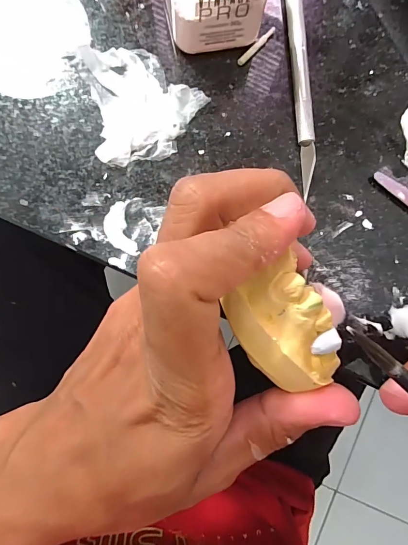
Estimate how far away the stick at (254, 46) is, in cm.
17.4
